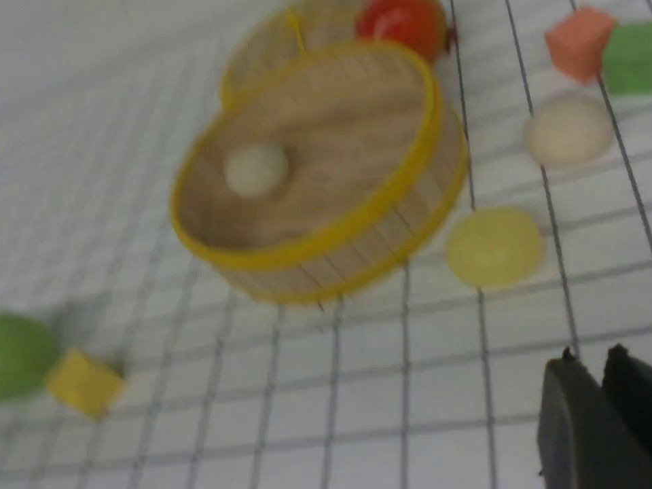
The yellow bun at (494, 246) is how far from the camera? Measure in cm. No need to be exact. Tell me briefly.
35 cm from the camera.

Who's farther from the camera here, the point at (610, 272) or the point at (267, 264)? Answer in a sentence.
The more distant is the point at (267, 264).

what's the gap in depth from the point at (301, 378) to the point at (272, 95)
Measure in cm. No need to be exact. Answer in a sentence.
The point at (272, 95) is 10 cm farther back.

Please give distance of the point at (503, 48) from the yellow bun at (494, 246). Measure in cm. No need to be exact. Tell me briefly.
Close to 21 cm.

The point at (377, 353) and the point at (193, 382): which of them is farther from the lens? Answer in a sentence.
I think the point at (193, 382).

